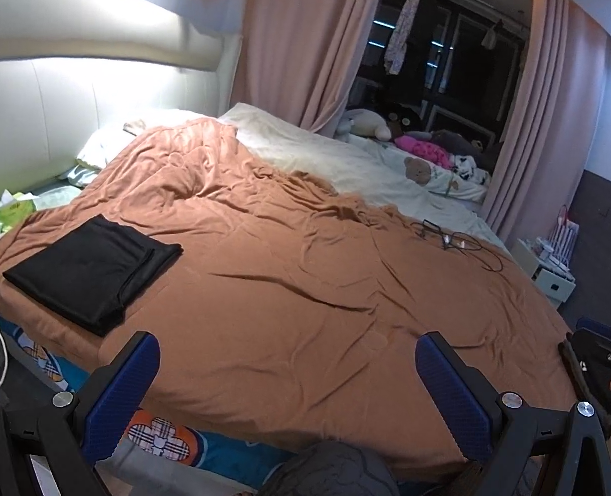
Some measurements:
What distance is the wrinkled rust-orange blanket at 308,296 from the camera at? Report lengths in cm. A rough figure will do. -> 60cm
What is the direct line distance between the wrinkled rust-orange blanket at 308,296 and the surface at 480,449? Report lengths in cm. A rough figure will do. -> 55cm
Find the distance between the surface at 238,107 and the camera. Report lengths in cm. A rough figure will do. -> 147cm
